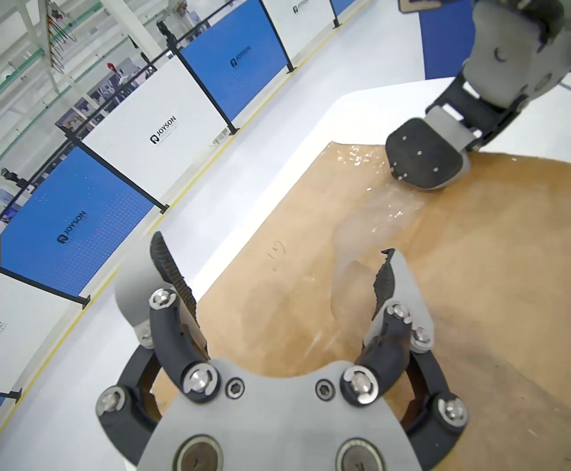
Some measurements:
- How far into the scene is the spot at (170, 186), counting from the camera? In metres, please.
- Around 2.677 metres.
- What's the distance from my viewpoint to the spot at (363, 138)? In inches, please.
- 19.3 inches.
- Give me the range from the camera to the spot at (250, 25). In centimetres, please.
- Looks like 269.0 centimetres.
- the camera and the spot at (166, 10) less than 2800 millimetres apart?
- no
